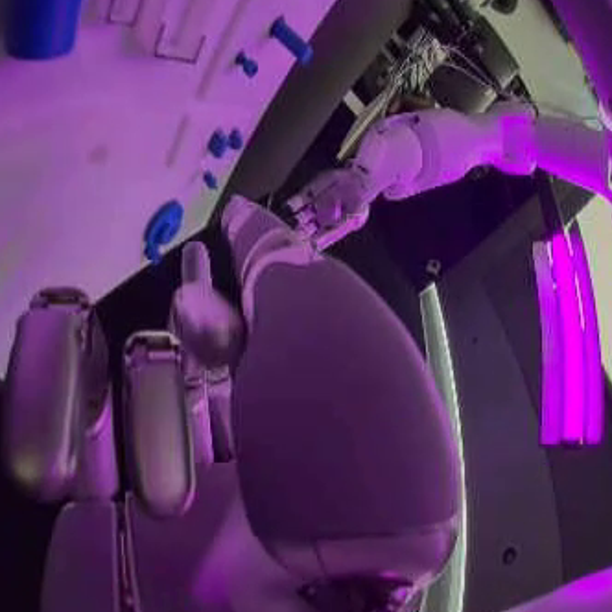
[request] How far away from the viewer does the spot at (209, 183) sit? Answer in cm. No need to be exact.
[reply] I'd say 28 cm.
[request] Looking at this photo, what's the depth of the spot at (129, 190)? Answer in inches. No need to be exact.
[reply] About 7 in.
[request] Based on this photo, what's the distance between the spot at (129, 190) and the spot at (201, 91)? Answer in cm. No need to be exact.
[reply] Roughly 10 cm in a straight line.
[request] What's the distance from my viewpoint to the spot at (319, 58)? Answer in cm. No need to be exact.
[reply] Roughly 33 cm.
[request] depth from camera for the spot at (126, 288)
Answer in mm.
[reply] It's 301 mm away.
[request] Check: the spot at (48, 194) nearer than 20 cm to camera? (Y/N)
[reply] Y
